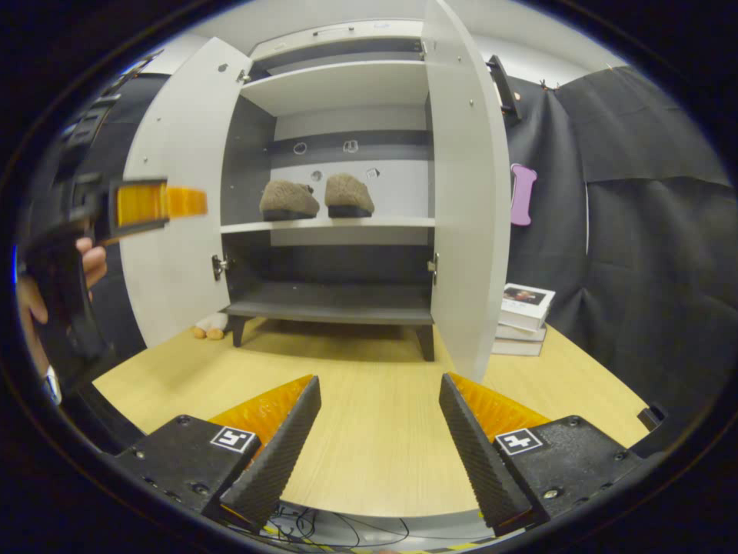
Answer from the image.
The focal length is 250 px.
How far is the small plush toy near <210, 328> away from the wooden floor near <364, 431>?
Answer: 21.1 in
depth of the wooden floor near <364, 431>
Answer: 11.4 in
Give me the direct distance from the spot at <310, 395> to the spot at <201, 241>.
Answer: 17.8 in
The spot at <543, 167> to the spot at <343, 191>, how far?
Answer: 36.9 in
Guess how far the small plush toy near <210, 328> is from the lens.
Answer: 22.8 in
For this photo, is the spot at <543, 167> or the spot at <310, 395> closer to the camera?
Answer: The spot at <310, 395>
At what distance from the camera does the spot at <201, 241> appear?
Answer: 16.2 in
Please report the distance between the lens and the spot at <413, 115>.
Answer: 22.8 in
